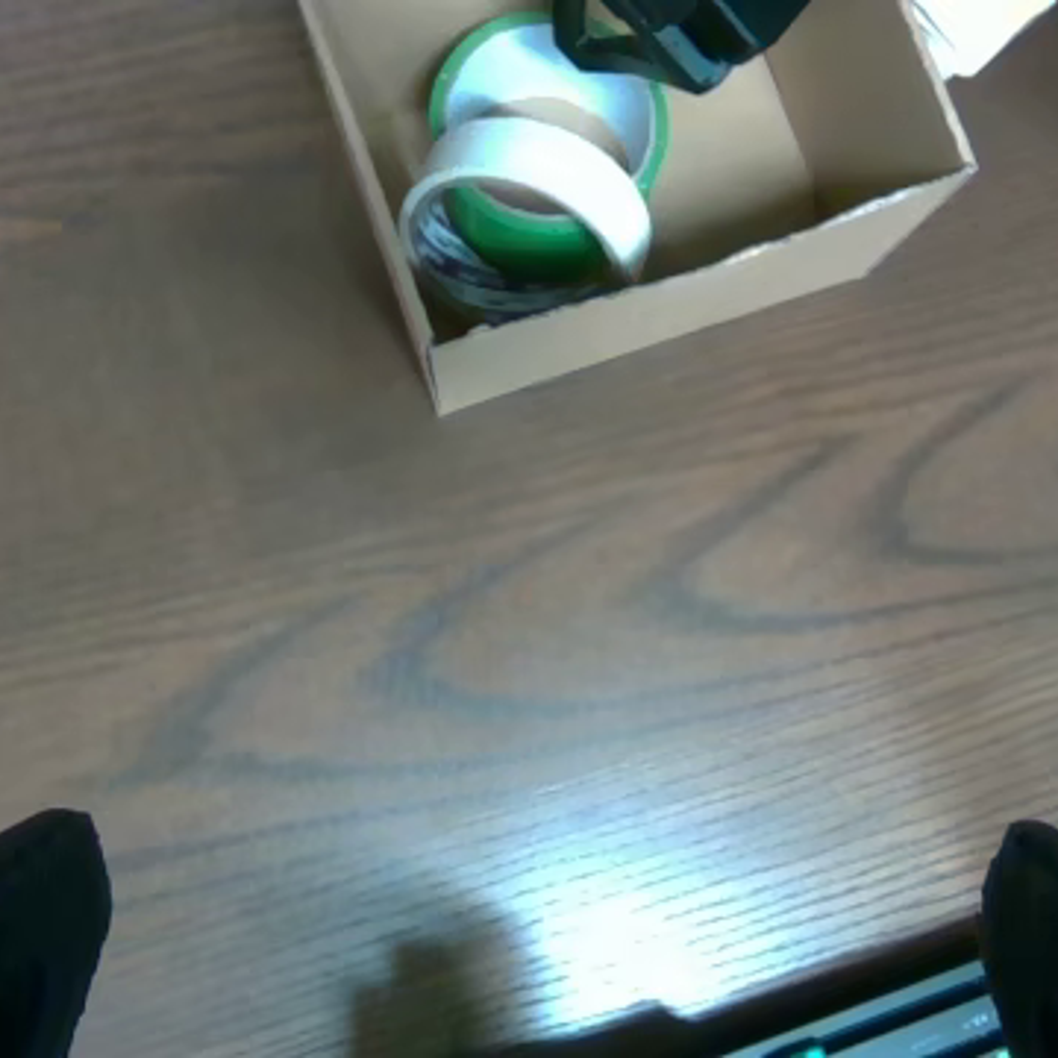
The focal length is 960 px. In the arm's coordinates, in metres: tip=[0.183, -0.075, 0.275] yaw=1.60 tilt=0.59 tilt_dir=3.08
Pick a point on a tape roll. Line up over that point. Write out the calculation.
Tape roll: pixel (521, 157)
Spot straight below the gripper: (486, 710)
Gap right in the picture ~ 0.006 m
Gap up in the picture ~ 0.179 m
Picture right, in the arm's axes = (cos(yaw), sin(yaw)) = (cos(1.60), sin(1.60)) = (-0.029, 1.000)
Picture up, in the arm's axes = (-sin(yaw), cos(yaw)) = (-1.000, -0.029)
Move = gap right * picture right + gap up * picture up = 0.006 * (-0.029, 1.000) + 0.179 * (-1.000, -0.029) = (-0.179, 0.001) m
Target = tip + move = (0.183, -0.075) + (-0.179, 0.001) = (0.004, -0.074) m
Distance to move = sqrt((-0.179)**2 + 0.001**2) = 0.179 m
Lined up to begin with (within 0.02 m)? 0.179 >= 0.02, so no
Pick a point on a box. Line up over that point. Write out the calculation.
Box: pixel (821, 148)
Spot straight below the gripper: (486, 710)
Gap right in the picture ~ 0.134 m
Gap up in the picture ~ 0.233 m
Picture right, in the arm's axes = (cos(yaw), sin(yaw)) = (cos(1.60), sin(1.60)) = (-0.029, 1.000)
Picture up, in the arm's axes = (-sin(yaw), cos(yaw)) = (-1.000, -0.029)
Move = gap right * picture right + gap up * picture up = 0.134 * (-0.029, 1.000) + 0.233 * (-1.000, -0.029) = (-0.237, 0.127) m
Target = tip + move = (0.183, -0.075) + (-0.237, 0.127) = (-0.054, 0.052) m
Distance to move = sqrt((-0.237)**2 + 0.127**2) = 0.269 m
Lined up to begin with (within 0.02 m)? 0.269 >= 0.02, so no
